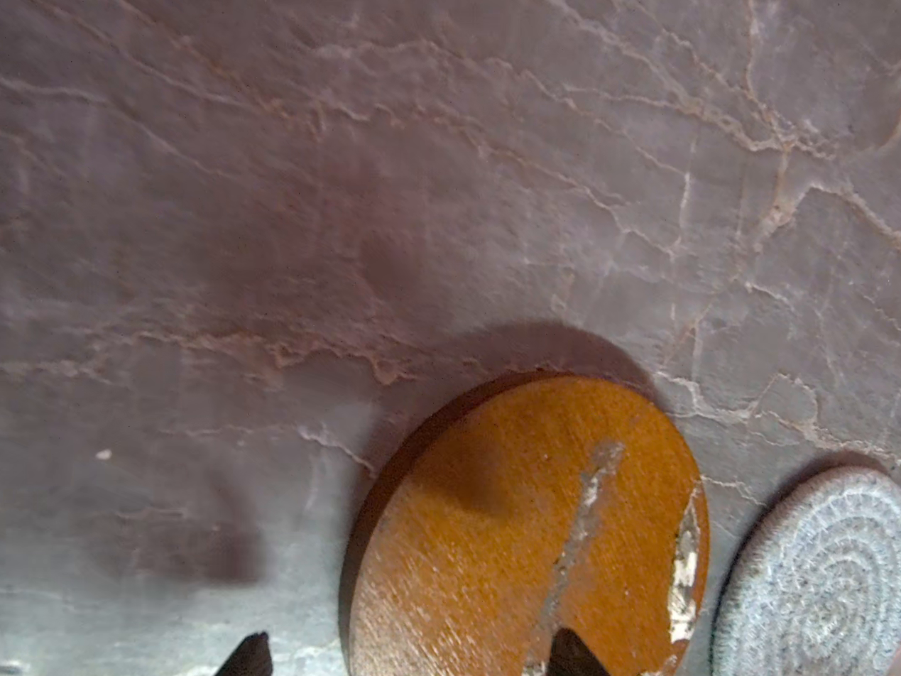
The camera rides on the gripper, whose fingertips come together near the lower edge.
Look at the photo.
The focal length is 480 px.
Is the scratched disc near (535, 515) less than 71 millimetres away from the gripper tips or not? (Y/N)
Y
